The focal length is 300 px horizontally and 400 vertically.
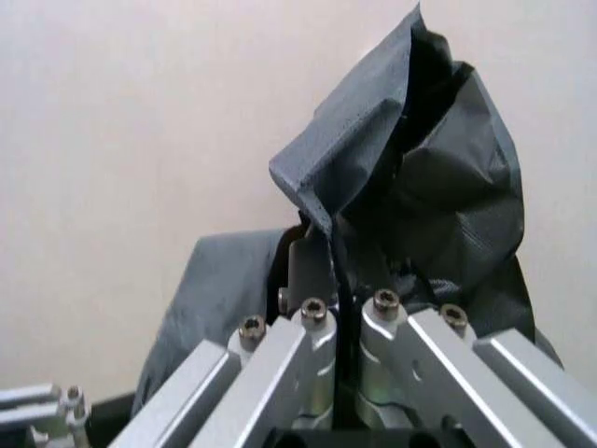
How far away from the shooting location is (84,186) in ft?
1.263

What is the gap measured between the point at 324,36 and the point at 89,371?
441mm

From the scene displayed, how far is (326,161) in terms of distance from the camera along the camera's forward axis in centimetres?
10.1

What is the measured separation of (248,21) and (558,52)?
0.284 m

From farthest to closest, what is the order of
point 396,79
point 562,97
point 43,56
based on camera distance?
point 43,56, point 562,97, point 396,79

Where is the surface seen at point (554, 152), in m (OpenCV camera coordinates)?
(0.228, -0.048, 0.262)

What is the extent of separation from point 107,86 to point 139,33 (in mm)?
64

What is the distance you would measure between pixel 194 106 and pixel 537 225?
0.353 meters

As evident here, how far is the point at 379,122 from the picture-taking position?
0.098m

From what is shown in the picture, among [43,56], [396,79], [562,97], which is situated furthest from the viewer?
[43,56]

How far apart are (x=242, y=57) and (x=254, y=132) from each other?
60mm

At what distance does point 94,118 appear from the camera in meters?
0.371

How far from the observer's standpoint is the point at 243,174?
333 millimetres

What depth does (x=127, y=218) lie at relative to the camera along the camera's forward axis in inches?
14.74

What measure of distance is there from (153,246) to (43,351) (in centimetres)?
22.9

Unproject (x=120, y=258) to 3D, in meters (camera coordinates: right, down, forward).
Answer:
(-0.221, 0.030, 0.382)

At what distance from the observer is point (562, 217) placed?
266 mm

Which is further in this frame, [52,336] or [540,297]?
[52,336]

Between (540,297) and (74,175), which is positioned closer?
(540,297)

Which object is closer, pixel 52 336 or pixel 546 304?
pixel 546 304

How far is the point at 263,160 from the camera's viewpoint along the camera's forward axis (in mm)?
327

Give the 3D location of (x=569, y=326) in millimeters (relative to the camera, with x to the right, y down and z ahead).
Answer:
(249, 68, 272)

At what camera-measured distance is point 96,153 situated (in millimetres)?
375
